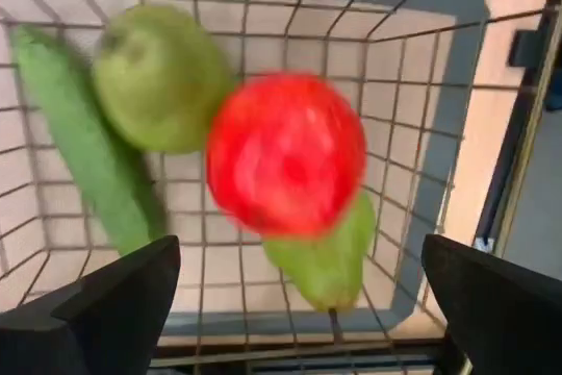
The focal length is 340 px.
Tool frame: the green pear @ 161,72's up/down offset from the tool axis? Answer in a sentence.
That's 0.054 meters up, gripper frame.
Left or right: which way must the jaws travel to line up with the green pear @ 161,72? Answer in a sentence.
It's left for the green pear @ 161,72.
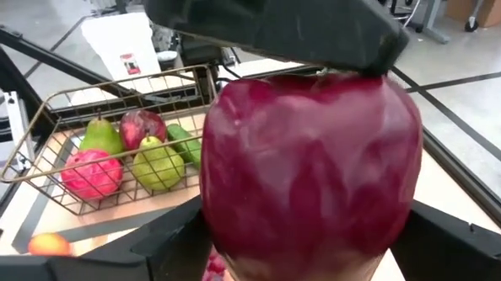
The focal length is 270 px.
Left or right: which way must the jaws travel to line up with the dark red apple @ 141,122? Answer in a sentence.
It's left for the dark red apple @ 141,122.
